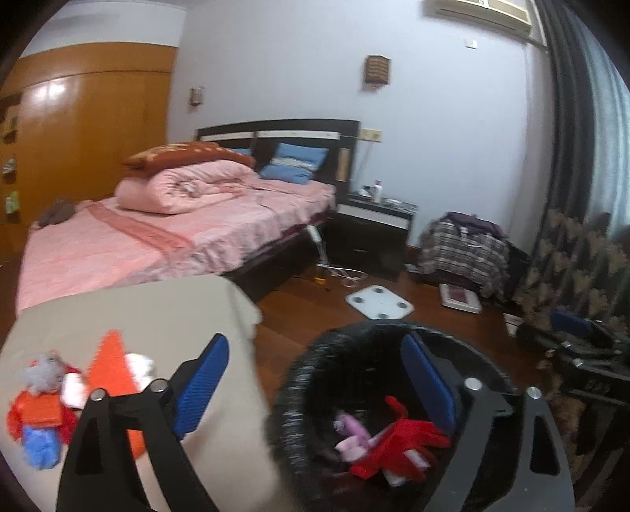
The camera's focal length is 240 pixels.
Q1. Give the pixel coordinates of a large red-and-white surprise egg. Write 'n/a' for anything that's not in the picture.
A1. n/a

